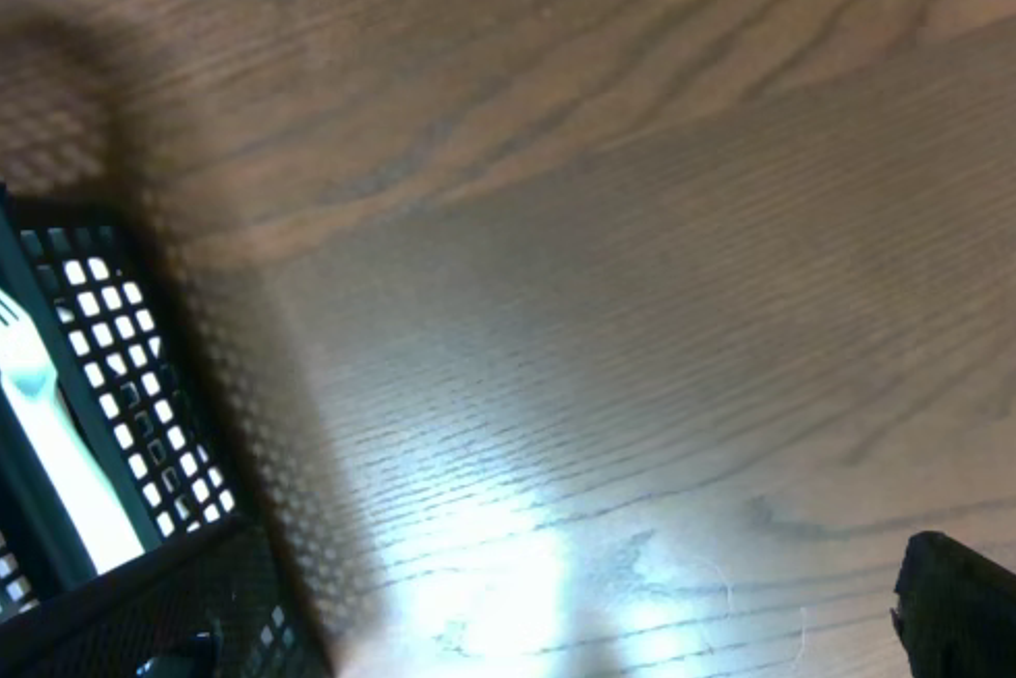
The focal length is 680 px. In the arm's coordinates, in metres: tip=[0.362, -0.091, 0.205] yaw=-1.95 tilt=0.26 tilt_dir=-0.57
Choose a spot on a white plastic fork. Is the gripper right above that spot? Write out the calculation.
White plastic fork: at (1, 324)
Going straight down, the gripper lands at: (557, 325)
Gap right in the picture ≈ -0.237 m
Gap up in the picture ≈ 0.003 m
Picture right, in the arm's axes = (cos(yaw), sin(yaw)) = (cos(-1.95), sin(-1.95)) = (-0.370, -0.929)
Picture up, in the arm's axes = (-sin(yaw), cos(yaw)) = (0.929, -0.370)
Move = gap right * picture right + gap up * picture up = -0.237 * (-0.370, -0.929) + 0.003 * (0.929, -0.370) = (0.090, 0.219) m
Goal = tip + move = (0.362, -0.091) + (0.090, 0.219) = (0.452, 0.128) m
Distance to move = sqrt(0.090^2 + 0.219^2) = 0.237 m
Lined up (within 0.02 m)? 0.237 >= 0.02, so no
